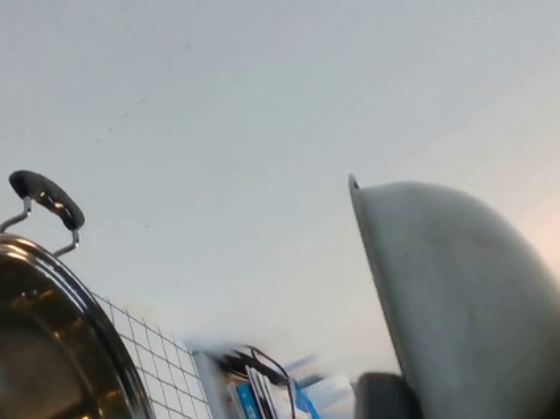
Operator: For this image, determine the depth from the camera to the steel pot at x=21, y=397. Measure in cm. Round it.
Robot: about 54 cm
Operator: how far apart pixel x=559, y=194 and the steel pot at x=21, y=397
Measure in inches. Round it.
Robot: about 30 in
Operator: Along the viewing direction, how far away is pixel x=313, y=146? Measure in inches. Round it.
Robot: about 31 in
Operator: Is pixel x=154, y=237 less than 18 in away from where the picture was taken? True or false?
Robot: false
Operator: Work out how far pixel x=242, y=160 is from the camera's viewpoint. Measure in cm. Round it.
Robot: about 79 cm
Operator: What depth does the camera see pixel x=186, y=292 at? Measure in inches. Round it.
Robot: about 40 in
